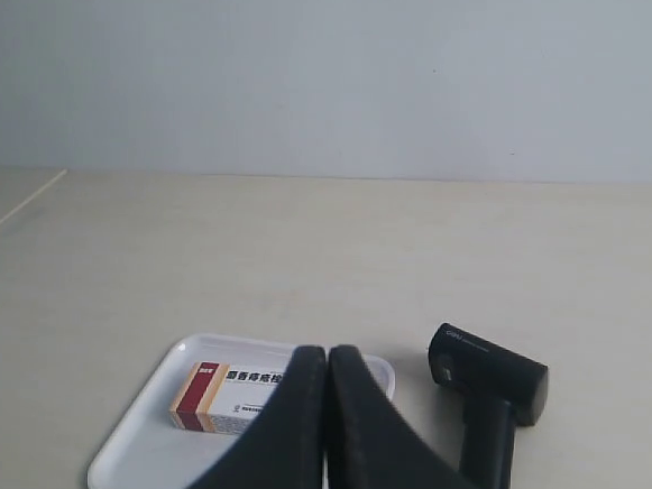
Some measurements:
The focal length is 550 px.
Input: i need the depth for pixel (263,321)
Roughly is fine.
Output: 64 centimeters
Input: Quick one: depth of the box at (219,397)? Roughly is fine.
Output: 52 centimeters
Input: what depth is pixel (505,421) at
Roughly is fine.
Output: 44 centimeters
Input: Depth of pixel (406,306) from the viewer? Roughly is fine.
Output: 62 centimeters
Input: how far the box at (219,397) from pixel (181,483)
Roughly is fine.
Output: 8 centimeters
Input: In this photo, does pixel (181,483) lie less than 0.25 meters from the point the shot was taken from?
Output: No
